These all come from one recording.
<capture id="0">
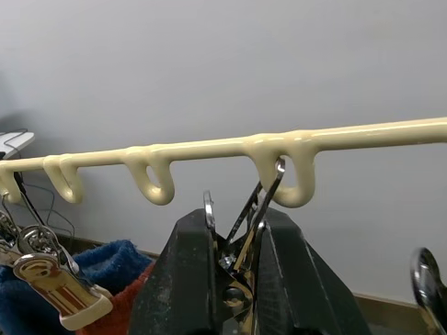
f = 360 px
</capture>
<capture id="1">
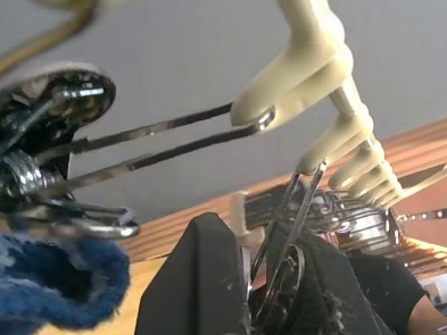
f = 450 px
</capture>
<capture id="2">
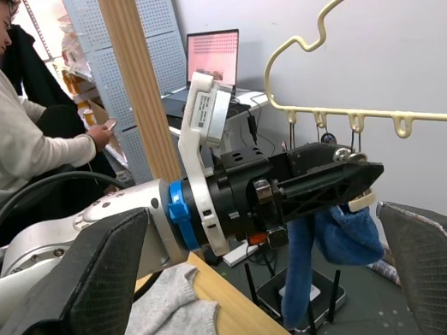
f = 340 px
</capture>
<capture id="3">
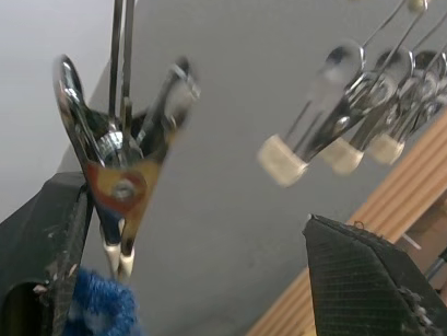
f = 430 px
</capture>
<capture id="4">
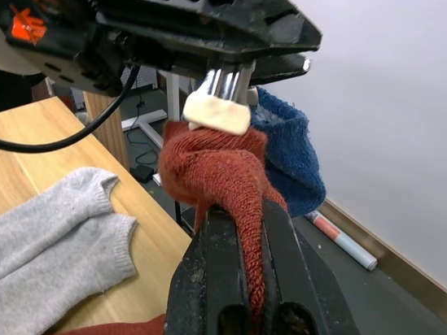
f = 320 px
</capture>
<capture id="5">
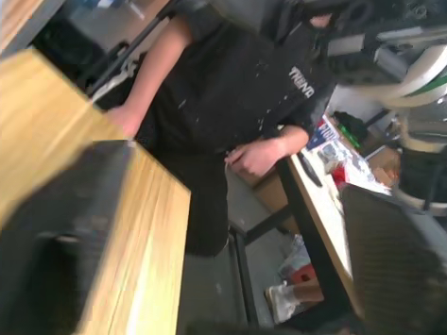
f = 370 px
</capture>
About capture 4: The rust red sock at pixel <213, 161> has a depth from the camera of 9 cm.
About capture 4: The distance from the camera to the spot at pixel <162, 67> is 14 cm.
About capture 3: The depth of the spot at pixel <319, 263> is 10 cm.
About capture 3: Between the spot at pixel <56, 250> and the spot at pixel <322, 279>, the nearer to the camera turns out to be the spot at pixel <56, 250>.
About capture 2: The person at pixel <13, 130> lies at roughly 90 cm from the camera.
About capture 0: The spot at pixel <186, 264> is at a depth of 7 cm.
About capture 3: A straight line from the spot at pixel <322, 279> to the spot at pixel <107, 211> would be 5 cm long.
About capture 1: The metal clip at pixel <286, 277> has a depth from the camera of 8 cm.
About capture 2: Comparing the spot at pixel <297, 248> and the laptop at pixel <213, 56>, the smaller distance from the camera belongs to the spot at pixel <297, 248>.
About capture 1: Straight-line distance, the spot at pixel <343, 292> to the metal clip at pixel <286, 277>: 1 cm.
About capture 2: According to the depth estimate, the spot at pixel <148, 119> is 52 cm from the camera.
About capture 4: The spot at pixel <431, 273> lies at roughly 100 cm from the camera.
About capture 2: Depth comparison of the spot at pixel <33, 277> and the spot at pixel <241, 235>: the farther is the spot at pixel <241, 235>.
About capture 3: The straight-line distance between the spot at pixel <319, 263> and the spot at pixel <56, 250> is 6 cm.
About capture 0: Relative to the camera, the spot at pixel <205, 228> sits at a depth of 8 cm.
